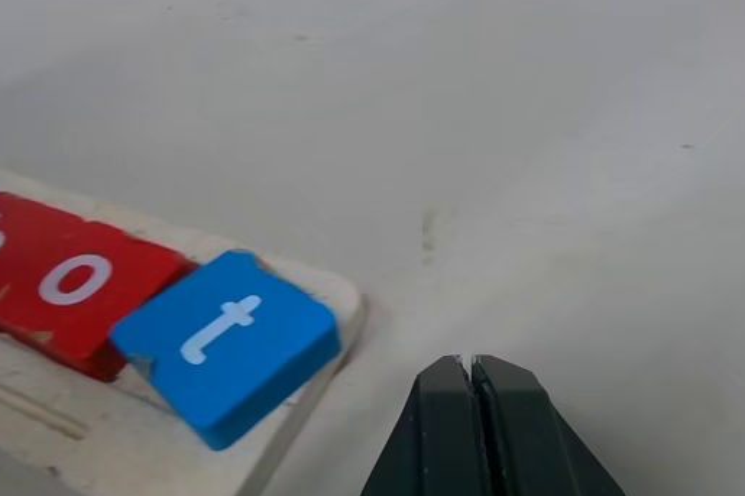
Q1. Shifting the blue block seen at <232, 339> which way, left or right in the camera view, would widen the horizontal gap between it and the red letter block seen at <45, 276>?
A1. right

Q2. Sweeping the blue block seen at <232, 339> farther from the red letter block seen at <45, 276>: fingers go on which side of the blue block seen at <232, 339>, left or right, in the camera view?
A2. left

